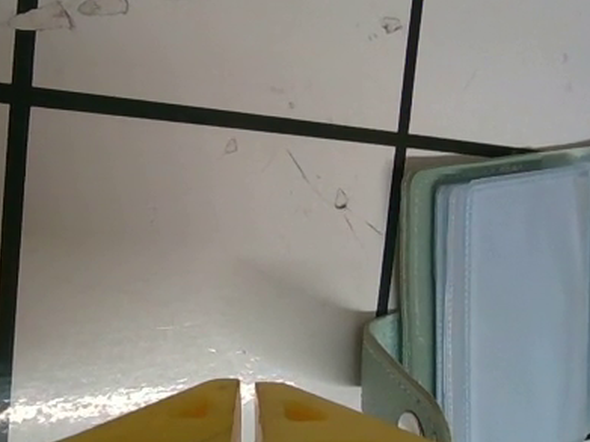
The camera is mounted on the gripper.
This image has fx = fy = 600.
From where the camera sits, does the point at (518, 12) lie nearer than the point at (365, 50)?
Answer:
no
From where the camera sits, does the point at (562, 88) lie nearer than the point at (263, 156)?
Answer:
no
From where the camera sits, does the point at (430, 142) lie nearer than the point at (130, 169)?
Answer:
no
What's the distance to the point at (2, 402) from the camera position (millimeters)? A rough figure will do. Write numbers in words.
Answer:
one hundred twenty-one millimetres
What's the spatial distance between the point at (562, 88) and the point at (263, 156) (millimeters)? A rough figure will do. Write numbers in words.
Answer:
one hundred twelve millimetres
What is the distance between the point at (130, 169) and the point at (518, 12), measured point to point (millimeters)? A rough figure will do. Write numbers in words.
Answer:
one hundred twenty-eight millimetres
